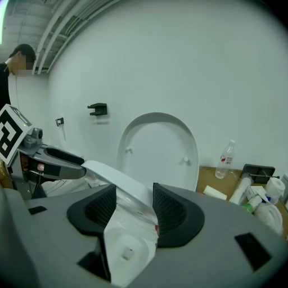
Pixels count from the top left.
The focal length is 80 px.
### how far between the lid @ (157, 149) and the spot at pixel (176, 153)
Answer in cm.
7.6 cm

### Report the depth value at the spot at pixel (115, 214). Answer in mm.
384 mm

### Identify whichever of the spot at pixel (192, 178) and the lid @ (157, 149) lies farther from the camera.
The lid @ (157, 149)

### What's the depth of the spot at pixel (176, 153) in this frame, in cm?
31.5 cm

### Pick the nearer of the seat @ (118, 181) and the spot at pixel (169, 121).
The seat @ (118, 181)

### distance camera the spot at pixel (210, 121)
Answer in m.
0.436 m

